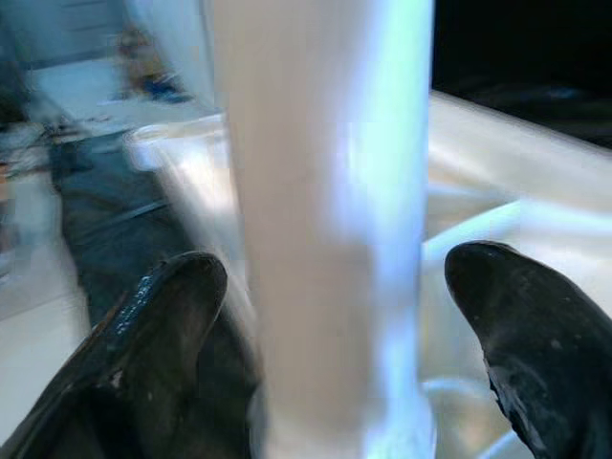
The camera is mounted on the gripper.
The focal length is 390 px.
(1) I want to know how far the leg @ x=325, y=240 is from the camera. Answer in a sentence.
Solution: It's 8.6 cm away.
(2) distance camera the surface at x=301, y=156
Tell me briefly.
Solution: Depth: 8.1 cm.
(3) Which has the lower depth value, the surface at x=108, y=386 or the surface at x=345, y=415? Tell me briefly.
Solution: The surface at x=108, y=386, it seems.
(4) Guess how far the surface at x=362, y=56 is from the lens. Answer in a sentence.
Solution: It's about 7.3 cm away.
